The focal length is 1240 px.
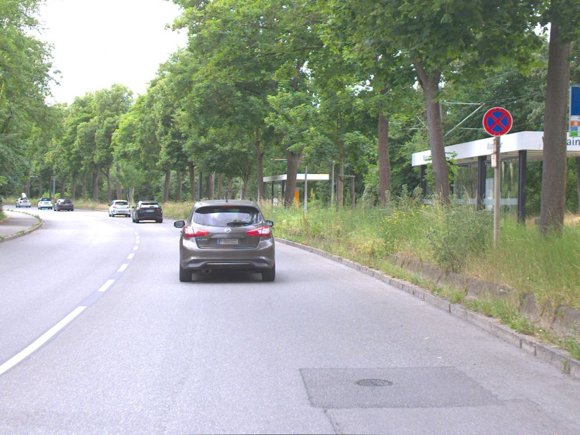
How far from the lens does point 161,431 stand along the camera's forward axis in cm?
837

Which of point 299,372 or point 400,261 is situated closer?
point 299,372

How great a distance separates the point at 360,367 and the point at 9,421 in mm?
4024

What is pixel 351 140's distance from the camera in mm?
42066

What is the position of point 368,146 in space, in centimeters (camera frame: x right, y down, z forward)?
(258, -230, 4086)

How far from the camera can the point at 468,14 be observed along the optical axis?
54.5 feet

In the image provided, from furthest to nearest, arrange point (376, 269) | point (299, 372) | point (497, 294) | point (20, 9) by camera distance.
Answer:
point (20, 9)
point (376, 269)
point (497, 294)
point (299, 372)

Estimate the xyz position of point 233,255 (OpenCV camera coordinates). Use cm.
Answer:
(-99, 65, 2168)

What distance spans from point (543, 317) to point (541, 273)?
1.12 meters

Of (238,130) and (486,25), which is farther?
(238,130)

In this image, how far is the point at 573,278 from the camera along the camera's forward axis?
13370mm

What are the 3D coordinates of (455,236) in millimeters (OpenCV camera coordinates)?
(2721, 305, 20431)

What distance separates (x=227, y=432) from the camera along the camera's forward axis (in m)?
8.41

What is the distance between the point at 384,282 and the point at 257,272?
107 inches

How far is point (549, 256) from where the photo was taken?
15089mm

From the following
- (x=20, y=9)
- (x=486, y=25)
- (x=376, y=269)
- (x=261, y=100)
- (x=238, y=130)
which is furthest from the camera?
(x=238, y=130)

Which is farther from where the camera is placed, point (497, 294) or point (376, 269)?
point (376, 269)

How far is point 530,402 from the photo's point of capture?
9.63 m

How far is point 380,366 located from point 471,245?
766cm

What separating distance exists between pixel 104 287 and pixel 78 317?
217 inches

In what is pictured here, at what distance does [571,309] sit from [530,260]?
8.88ft

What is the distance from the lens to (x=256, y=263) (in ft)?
71.3

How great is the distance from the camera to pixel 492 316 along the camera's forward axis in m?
15.1
